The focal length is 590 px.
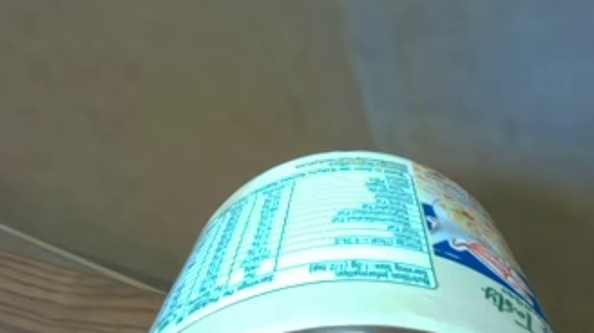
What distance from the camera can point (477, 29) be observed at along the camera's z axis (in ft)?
0.485

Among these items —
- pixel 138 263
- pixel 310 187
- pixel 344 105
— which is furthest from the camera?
pixel 138 263

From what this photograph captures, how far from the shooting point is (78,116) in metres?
0.292

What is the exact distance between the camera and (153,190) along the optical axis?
306mm

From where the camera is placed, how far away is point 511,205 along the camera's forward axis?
18.2cm

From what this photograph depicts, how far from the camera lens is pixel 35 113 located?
0.315 m

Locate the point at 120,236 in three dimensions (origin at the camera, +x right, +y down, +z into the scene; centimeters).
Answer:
(-10.5, 4.2, 37.0)

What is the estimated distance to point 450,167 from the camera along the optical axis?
0.186 metres

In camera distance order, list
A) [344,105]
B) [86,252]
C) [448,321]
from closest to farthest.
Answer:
[448,321]
[344,105]
[86,252]

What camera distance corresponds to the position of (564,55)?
139 mm

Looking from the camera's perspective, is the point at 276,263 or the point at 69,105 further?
the point at 69,105

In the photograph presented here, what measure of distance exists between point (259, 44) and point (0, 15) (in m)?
0.135

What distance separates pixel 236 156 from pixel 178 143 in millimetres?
31

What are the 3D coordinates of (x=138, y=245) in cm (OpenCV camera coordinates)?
(-9.4, 4.8, 36.6)

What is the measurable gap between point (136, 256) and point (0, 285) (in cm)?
10.4

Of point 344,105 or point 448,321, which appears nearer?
point 448,321

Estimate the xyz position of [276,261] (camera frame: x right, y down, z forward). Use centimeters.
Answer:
(-0.3, 1.3, 7.9)

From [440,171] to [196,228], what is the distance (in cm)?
16.1

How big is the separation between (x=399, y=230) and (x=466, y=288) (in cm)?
1.3

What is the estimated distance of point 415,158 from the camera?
191mm

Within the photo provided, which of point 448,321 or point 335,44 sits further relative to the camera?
point 335,44

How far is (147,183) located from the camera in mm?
303

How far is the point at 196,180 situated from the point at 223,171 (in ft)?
0.078
